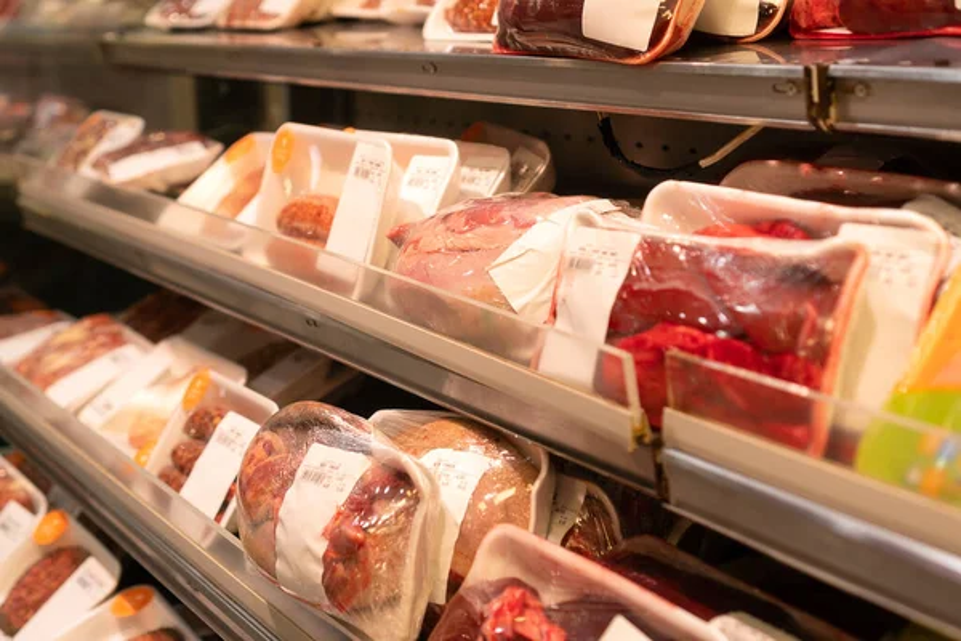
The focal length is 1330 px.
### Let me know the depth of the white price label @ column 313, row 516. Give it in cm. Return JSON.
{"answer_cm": 102.6}

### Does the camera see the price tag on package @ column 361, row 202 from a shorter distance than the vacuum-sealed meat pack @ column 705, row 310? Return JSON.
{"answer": false}

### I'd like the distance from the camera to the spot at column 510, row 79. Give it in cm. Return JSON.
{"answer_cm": 114.0}

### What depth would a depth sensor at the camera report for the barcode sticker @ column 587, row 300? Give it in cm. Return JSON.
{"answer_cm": 94.7}

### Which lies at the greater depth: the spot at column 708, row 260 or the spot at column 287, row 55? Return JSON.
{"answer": "spot at column 287, row 55"}

